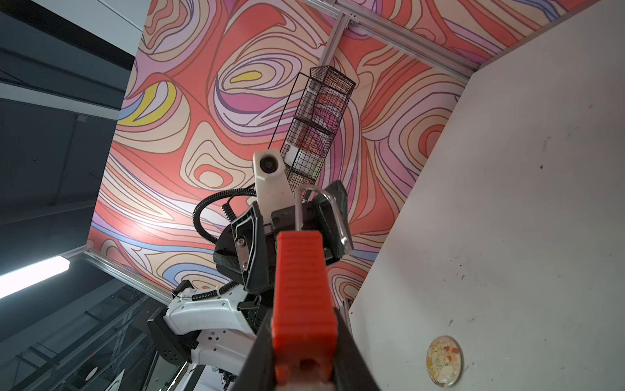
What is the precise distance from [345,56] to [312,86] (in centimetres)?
13.5

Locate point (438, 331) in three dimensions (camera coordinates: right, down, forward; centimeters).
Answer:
(20.8, 19.0, 32.5)

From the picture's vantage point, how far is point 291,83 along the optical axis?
665mm

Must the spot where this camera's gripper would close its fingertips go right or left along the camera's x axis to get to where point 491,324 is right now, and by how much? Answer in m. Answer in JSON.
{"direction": "right", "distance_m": 0.229}

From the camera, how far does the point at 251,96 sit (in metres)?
0.681

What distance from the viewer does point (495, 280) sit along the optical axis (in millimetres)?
278

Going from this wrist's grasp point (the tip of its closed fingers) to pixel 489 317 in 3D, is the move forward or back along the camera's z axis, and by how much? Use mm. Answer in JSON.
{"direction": "forward", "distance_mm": 171}

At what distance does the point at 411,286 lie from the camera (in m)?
0.433

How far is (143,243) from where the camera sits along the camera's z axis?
2.573ft

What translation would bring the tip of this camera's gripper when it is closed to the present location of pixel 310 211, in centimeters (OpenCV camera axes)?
(1.3, -3.3, 15.0)

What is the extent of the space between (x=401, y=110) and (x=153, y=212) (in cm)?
87.1

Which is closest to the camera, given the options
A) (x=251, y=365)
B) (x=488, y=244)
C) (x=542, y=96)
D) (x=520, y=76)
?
(x=251, y=365)

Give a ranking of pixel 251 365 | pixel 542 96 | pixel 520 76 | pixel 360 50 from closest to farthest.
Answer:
pixel 251 365 → pixel 542 96 → pixel 520 76 → pixel 360 50

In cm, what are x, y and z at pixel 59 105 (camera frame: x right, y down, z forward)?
(-160.8, -56.2, 145.9)

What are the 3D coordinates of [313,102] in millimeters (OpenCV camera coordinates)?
(39, -247, 628)

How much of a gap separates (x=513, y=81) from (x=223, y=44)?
0.722 metres

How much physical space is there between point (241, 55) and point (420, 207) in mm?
652

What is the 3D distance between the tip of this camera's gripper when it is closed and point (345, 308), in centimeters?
68.1

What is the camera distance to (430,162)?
57.7 centimetres

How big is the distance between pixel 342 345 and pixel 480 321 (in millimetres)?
314

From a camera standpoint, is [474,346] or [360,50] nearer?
[474,346]

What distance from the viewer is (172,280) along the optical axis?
79.5 centimetres

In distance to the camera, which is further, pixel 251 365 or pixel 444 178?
pixel 444 178

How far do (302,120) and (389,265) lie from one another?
43.2cm

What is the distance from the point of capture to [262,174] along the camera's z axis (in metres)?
0.254

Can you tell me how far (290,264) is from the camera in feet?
0.273
